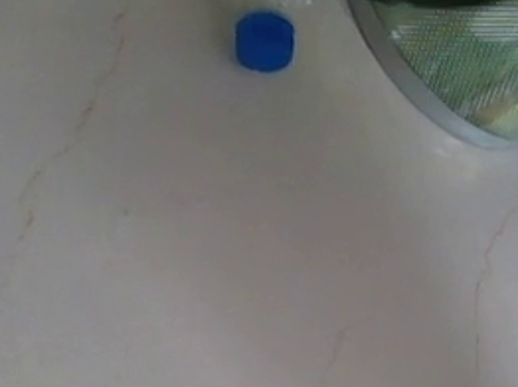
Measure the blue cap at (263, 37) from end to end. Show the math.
True span ~ 3.1 cm
Opposite edges: (263, 10), (263, 72)
Apparent span = 72 - 10 = 62 px
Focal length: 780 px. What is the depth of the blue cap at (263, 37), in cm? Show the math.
Depth = focal length * true span / apparent span = 780 * 3.1 / 62 = 39.0 cm
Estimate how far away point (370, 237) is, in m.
0.441
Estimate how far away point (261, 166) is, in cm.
40.7
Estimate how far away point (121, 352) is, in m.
0.331
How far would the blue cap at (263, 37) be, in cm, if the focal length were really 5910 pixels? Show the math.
Depth = focal length * true span / apparent span = 5910 * 3.1 / 62 = 295.5 cm
